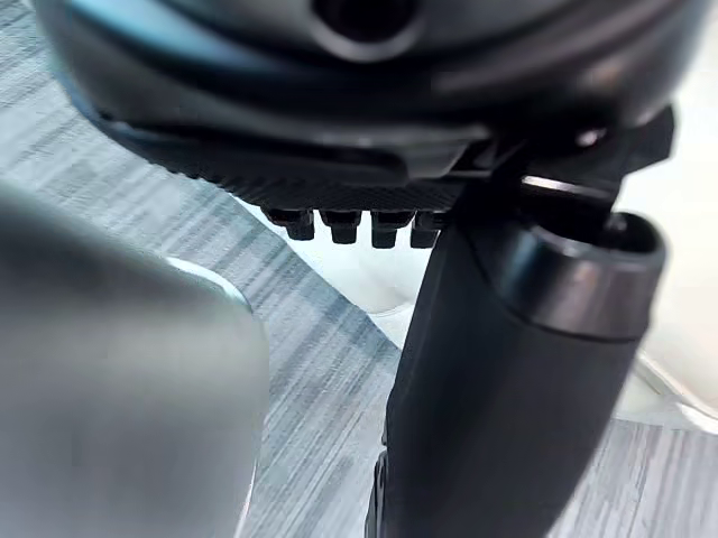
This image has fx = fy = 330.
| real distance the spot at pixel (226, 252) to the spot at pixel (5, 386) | 560 mm |
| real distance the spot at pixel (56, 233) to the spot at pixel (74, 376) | 70 mm |
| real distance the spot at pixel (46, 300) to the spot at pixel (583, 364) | 163 mm |
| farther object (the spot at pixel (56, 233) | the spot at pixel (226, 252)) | The spot at pixel (226, 252) |
